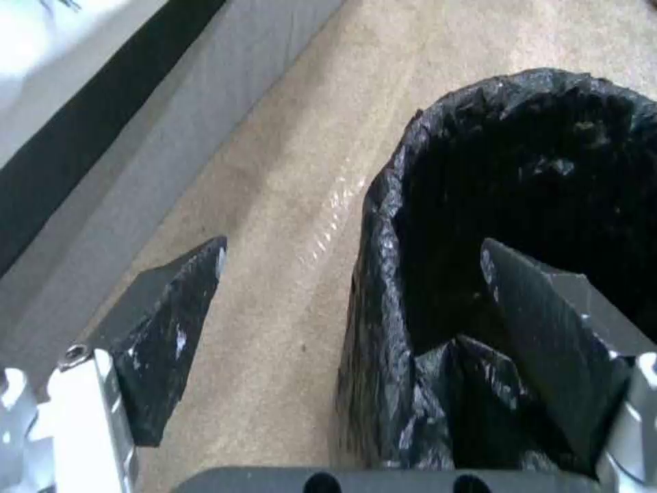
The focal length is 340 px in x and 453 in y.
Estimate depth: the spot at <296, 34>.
around 22.2in
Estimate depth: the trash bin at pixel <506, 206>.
around 11.3in
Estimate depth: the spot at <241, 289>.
around 18.1in
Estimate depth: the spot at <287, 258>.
around 18.9in
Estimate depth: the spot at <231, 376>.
around 16.4in
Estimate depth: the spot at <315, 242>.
around 19.3in
